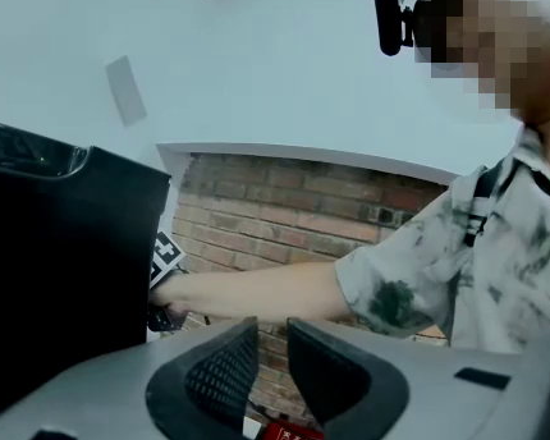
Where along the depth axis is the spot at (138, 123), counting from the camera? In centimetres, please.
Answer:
55.1 cm
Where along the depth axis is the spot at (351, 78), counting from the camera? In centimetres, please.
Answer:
40.0 cm
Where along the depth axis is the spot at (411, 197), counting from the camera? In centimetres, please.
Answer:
49.9 cm
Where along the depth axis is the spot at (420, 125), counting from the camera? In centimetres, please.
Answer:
35.5 cm
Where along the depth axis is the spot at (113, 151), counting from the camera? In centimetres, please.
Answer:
55.2 cm
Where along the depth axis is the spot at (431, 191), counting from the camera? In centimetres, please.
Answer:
48.1 cm
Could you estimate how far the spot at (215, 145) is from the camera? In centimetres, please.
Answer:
52.4 cm
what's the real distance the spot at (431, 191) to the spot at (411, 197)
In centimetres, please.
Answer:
7.1 cm
